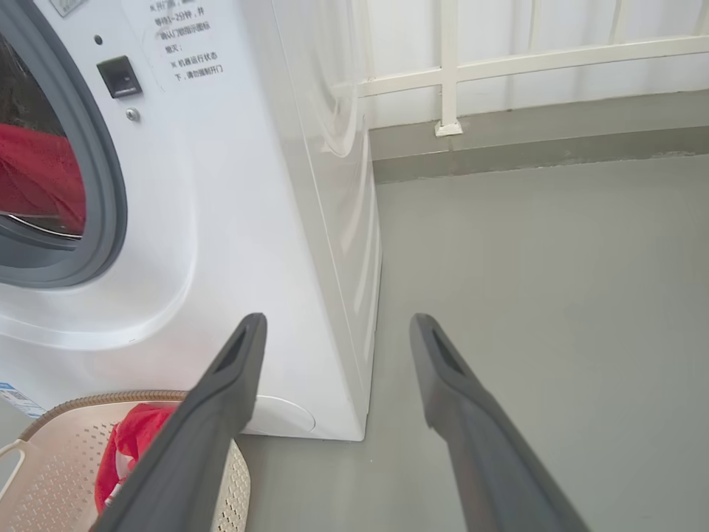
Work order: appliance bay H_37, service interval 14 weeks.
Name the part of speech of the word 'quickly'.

Adverb

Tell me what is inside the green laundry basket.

The basket is beige-pink, not green; it holds red fabric.

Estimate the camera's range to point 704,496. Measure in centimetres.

35.0 cm

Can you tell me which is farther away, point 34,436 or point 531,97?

point 531,97

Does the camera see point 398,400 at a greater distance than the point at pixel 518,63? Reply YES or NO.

NO

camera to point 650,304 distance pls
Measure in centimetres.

53.3 cm

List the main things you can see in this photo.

A white front-loading washing machine, a laundry basket, red fabric, a pale railing, a grey floor and two dark gripper fingers are in view.

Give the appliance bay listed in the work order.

The appliance bay listed is H_37.

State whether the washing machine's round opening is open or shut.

Open

